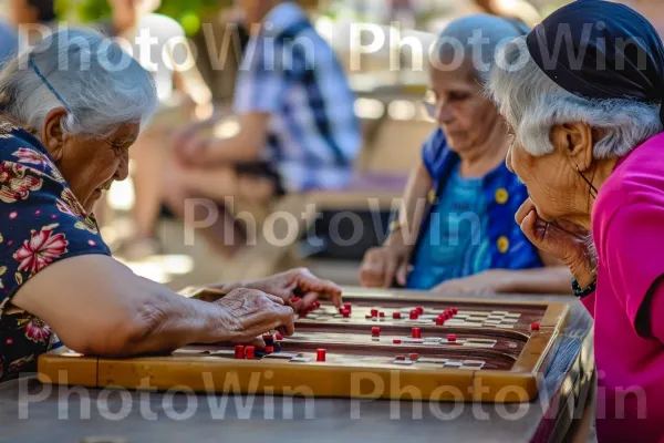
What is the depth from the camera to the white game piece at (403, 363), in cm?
417.8
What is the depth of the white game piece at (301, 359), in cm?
416.9
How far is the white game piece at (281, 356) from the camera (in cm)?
429.2
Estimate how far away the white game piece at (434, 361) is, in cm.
423.7
